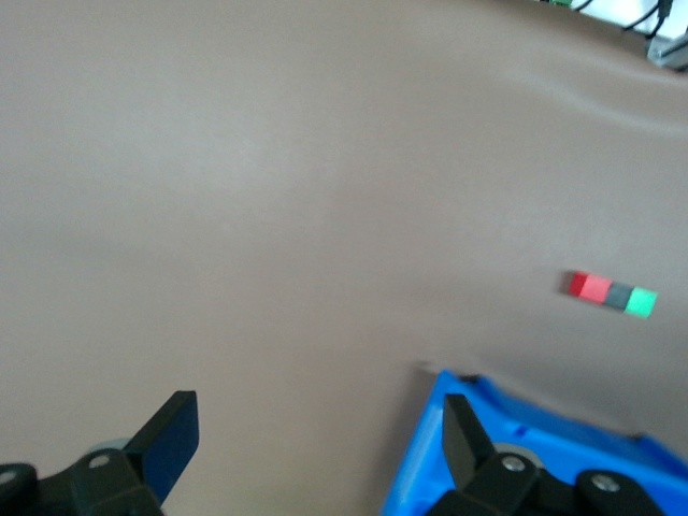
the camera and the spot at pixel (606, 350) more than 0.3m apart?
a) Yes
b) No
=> a
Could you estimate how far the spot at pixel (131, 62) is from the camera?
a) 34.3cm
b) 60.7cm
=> b
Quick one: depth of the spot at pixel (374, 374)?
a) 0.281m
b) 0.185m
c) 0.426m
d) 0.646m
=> d
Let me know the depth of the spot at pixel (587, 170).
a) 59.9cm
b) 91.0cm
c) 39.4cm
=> a
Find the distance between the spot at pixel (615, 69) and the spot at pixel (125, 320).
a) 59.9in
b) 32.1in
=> b
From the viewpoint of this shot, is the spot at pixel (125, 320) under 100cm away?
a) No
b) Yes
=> b
